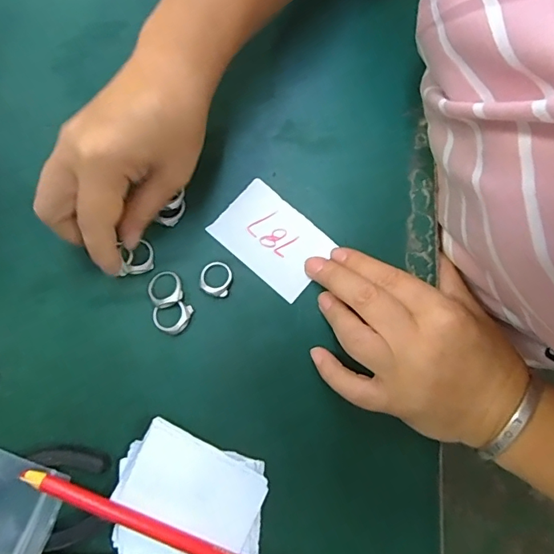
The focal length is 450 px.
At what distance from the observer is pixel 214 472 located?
0.28m

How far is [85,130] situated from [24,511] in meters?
0.21

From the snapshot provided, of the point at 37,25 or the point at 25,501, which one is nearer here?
the point at 25,501

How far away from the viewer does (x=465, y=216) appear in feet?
0.81

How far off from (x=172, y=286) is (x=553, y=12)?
24.3 cm

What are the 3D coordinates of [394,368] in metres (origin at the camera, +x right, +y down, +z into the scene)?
(0.063, 0.048, 0.248)

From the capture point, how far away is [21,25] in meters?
0.33

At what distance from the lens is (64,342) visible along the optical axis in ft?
0.95

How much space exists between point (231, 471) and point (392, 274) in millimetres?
150

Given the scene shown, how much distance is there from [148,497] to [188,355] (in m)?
0.08

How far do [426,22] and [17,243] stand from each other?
286 mm

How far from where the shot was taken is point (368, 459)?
288 millimetres

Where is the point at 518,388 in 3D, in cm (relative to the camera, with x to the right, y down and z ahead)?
(13.3, 6.1, 25.6)

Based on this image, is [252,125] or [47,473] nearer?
[47,473]

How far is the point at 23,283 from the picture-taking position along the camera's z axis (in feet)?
0.98

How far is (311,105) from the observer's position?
0.31 metres

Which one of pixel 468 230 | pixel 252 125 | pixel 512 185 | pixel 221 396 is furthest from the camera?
pixel 252 125

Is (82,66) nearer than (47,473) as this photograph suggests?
No

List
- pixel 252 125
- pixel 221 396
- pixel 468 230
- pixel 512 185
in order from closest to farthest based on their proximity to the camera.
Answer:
pixel 512 185, pixel 468 230, pixel 221 396, pixel 252 125

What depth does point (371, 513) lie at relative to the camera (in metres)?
0.29

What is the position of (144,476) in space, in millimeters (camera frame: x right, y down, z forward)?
(-77, 114, 274)

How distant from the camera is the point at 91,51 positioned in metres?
0.32
